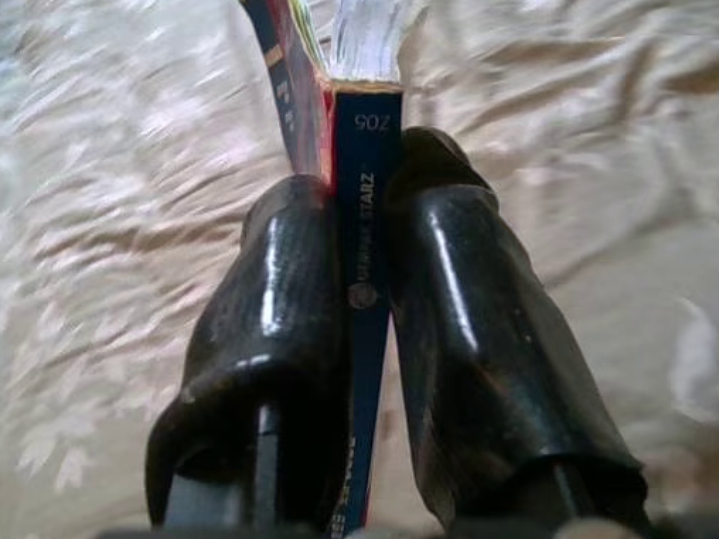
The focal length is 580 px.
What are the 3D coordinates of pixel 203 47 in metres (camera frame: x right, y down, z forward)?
(-0.184, -0.260, 0.657)

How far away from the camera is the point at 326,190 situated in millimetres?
81

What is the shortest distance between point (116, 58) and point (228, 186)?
0.302 m

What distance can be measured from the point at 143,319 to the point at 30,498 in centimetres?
15.1

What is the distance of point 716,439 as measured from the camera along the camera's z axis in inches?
12.85

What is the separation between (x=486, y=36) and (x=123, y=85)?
16.23 inches

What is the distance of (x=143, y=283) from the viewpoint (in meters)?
0.482

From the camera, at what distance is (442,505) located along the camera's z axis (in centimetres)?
8.0

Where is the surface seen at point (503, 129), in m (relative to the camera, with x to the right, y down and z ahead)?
(0.120, -0.118, 0.478)

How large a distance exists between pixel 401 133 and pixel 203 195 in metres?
0.472

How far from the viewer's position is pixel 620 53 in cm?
49.1

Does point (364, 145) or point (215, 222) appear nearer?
point (364, 145)

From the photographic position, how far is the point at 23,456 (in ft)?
1.350

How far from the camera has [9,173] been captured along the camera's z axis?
2.008 ft

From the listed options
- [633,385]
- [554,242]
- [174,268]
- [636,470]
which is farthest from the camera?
[174,268]

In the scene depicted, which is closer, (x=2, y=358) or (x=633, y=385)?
(x=633, y=385)

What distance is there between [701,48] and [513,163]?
0.623ft

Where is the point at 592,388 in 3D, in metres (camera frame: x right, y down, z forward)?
(0.033, 0.017, 0.079)

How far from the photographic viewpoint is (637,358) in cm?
35.3

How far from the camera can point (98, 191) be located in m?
0.562

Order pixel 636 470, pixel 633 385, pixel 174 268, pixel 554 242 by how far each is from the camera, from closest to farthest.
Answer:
pixel 636 470
pixel 633 385
pixel 554 242
pixel 174 268

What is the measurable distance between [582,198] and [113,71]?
55.9 centimetres
